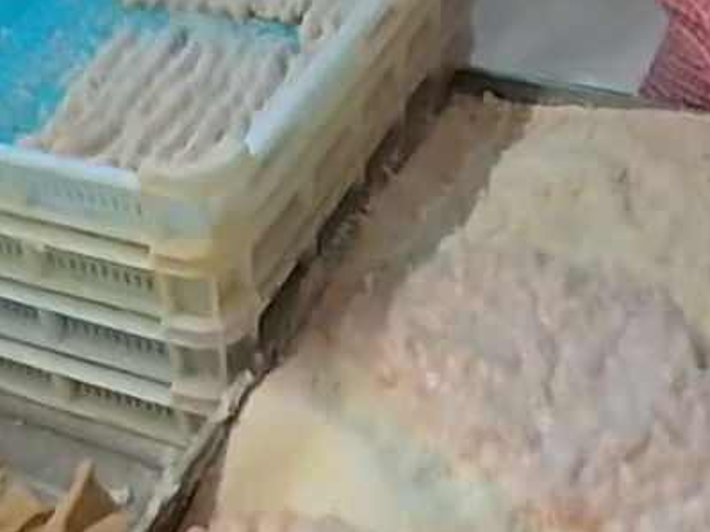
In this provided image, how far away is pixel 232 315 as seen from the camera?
703mm

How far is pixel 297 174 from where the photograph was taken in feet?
2.420

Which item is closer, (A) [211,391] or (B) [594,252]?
(A) [211,391]

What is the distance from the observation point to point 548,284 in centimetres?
77.3

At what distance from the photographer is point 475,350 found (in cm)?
72.0

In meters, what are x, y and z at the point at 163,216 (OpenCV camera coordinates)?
(-0.114, -0.029, 0.653)

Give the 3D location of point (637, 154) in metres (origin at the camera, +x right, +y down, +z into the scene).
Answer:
(0.235, -0.093, 0.930)

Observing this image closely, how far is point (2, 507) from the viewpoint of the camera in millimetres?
726

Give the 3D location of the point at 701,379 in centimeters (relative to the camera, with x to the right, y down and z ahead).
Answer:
(21.6, 7.0, 70.8)

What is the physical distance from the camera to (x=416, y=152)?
0.947 m

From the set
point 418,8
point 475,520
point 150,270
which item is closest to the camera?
point 475,520

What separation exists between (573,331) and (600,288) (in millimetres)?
51

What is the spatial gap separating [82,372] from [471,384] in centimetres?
28.1

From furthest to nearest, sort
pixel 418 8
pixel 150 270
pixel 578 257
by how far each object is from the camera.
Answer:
pixel 418 8, pixel 578 257, pixel 150 270

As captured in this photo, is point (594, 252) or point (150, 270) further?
point (594, 252)

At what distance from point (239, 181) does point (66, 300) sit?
17.0 centimetres

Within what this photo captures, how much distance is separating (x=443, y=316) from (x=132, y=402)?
0.231 metres

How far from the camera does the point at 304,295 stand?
78.9cm

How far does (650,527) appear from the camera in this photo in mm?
622

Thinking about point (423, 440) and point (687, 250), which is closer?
point (423, 440)

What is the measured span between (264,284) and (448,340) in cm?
12.6

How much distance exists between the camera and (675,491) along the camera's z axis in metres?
0.636

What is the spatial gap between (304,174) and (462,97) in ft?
1.082
